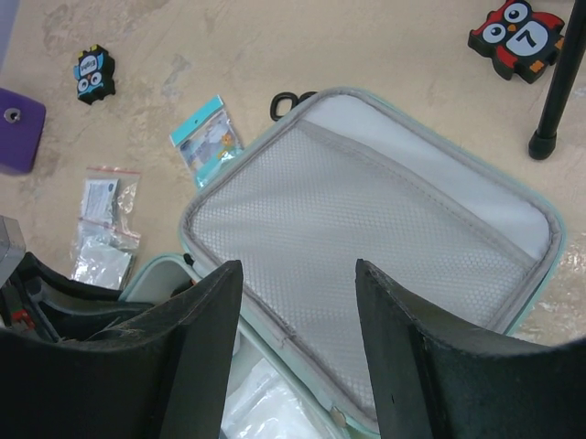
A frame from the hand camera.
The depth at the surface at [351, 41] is fifteen inches.
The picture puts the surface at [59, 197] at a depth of nineteen inches.
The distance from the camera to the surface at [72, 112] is twenty inches.
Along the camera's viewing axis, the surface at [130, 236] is seventeen inches out.
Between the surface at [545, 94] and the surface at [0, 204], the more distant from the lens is the surface at [0, 204].
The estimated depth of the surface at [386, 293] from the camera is four inches.
